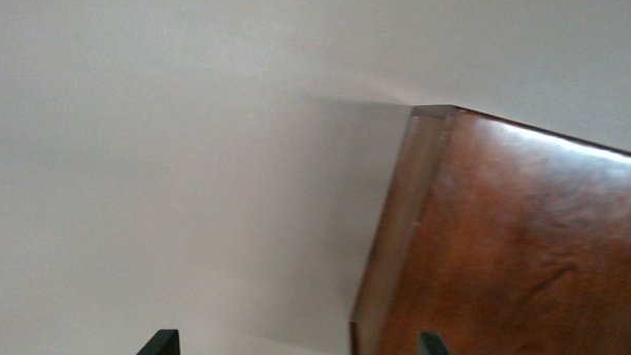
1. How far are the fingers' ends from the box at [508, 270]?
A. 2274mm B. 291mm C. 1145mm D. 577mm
B
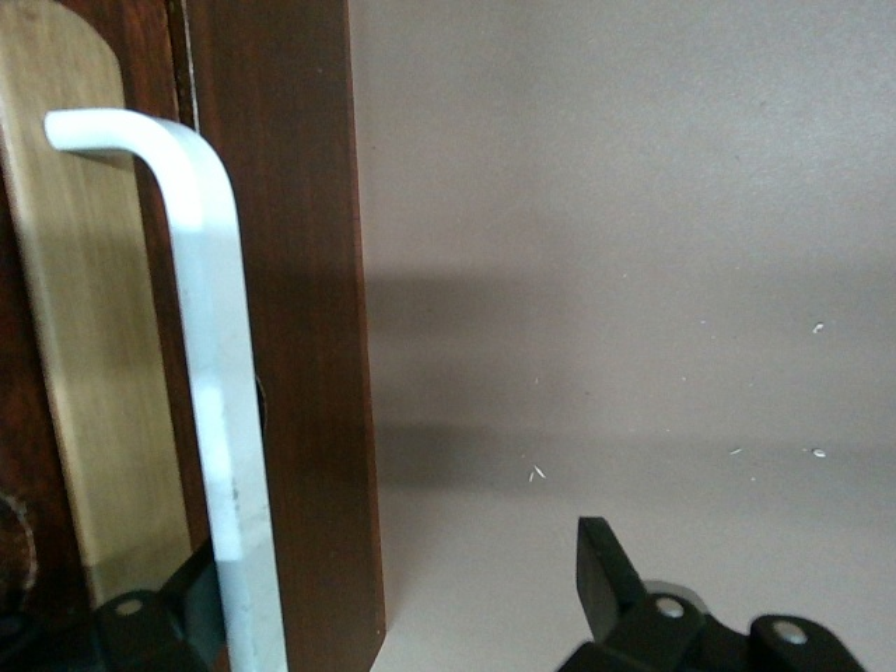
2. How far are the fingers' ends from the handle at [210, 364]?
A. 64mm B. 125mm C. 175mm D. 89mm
D
